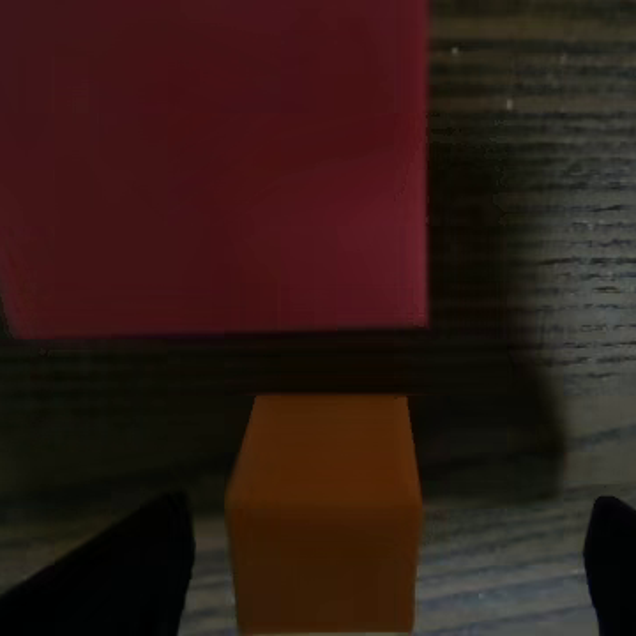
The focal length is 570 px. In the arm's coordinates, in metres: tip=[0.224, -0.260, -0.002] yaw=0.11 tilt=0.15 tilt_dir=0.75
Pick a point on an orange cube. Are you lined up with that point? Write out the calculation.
Orange cube: at (324, 530)
Going straight down, the gripper lands at: (382, 531)
Error right in the picture ≈ -0.008 m
Error up in the picture ≈ 0.018 m
Picture right, in the arm's axes = (cos(yaw), sin(yaw)) = (cos(0.11), sin(0.11)) = (0.994, 0.110)
Picture up, in the arm's axes = (-sin(yaw), cos(yaw)) = (-0.110, 0.994)
Move = error right * picture right + error up * picture up = -0.008 * (0.994, 0.110) + 0.018 * (-0.110, 0.994) = (-0.010, 0.017) m
Target = tip + move = (0.224, -0.260) + (-0.010, 0.017) = (0.214, -0.243) m
Length of the move = sqrt((-0.010)^2 + 0.017^2) = 0.01972 m
Lined up (within 0.02 m)? 0.01972 < 0.02, so yes
